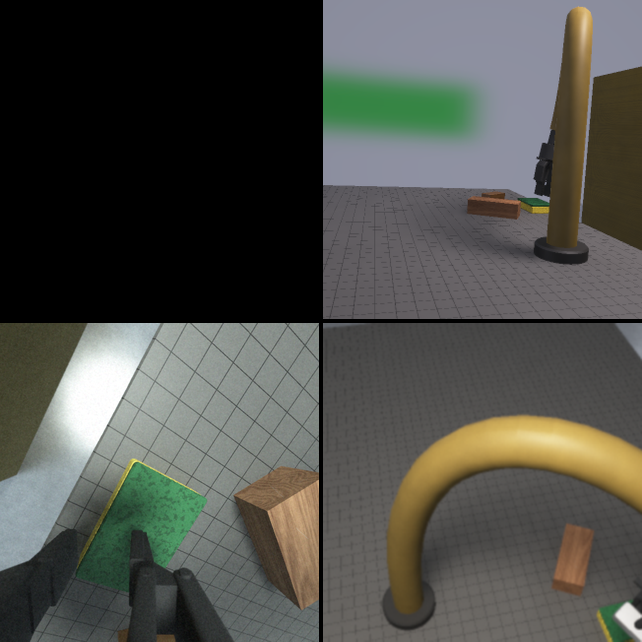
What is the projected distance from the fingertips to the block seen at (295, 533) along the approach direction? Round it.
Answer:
1 in
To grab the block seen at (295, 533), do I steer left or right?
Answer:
right
